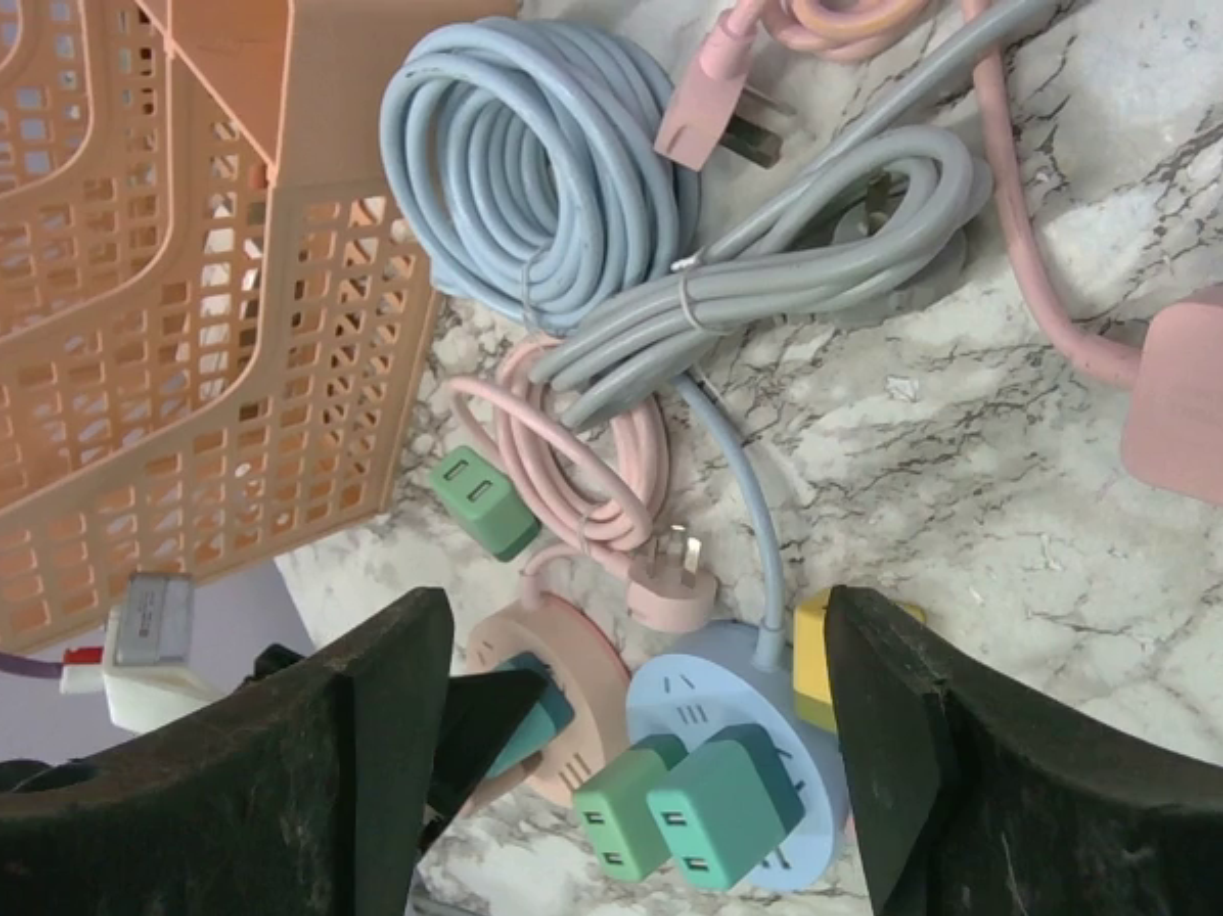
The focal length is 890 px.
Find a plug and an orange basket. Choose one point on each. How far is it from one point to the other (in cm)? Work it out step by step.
Plug: at (473, 489), depth ≈ 40.3 cm
Orange basket: at (117, 336), depth ≈ 42.3 cm
Difference in the image plane ≈ 19.2 cm
Depth difference = 42.3 - 40.3 = 2.0 cm
Distance = sqrt(difference in the image plane^2 + depth difference^2) = sqrt(19.2^2 + 2.0^2) = 19.3 cm
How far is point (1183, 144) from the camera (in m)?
0.202
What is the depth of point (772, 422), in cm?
31.4
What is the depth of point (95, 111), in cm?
41.7
